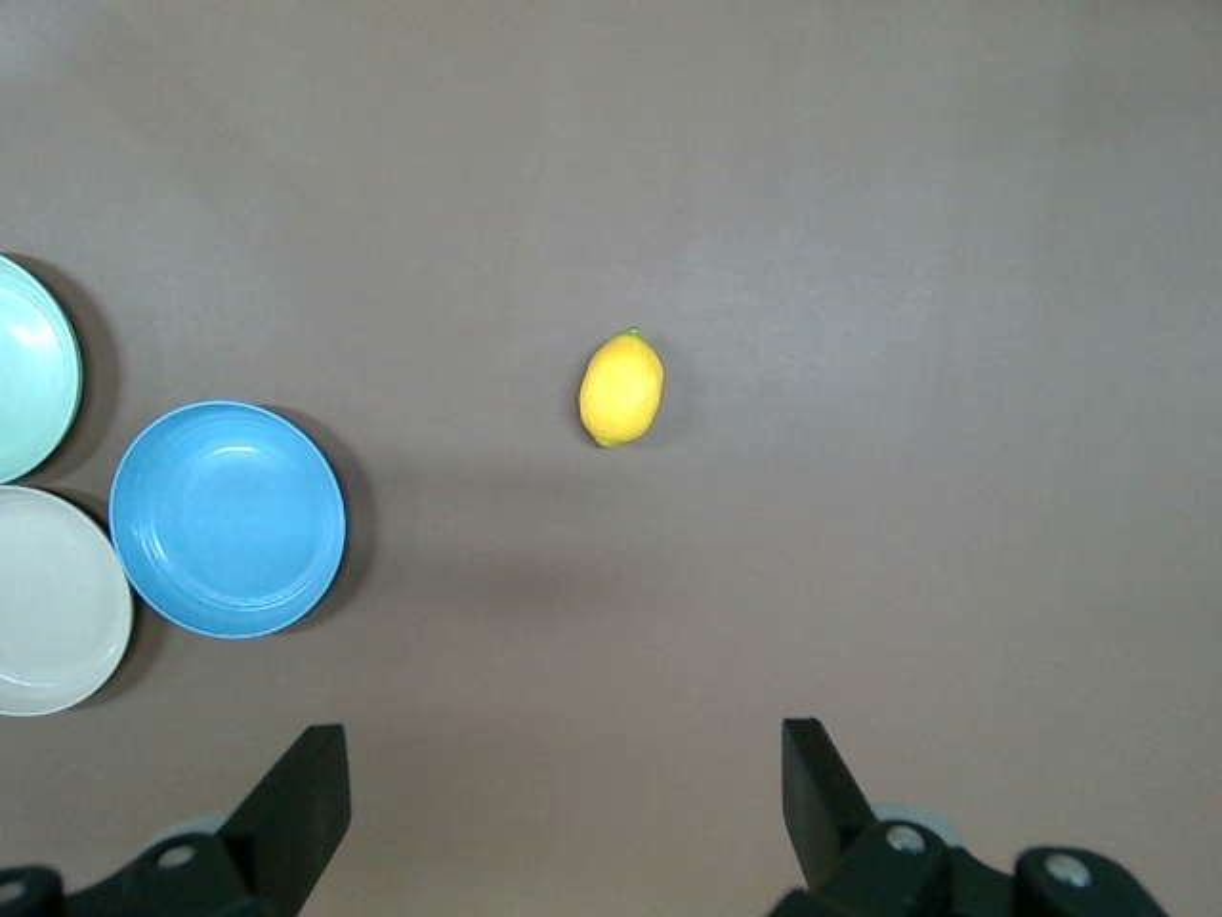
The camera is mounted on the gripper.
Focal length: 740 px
[request] How wide is the yellow lemon near (621, 386), for grasping purposes?
[reply] 73 millimeters
[request] Tell me how wide the blue plate near (226, 505) is.
[reply] 196 millimeters
[request] Measure the straight-line distance from the yellow lemon near (621, 386) to the blue plate near (226, 505).
[reply] 356 millimeters
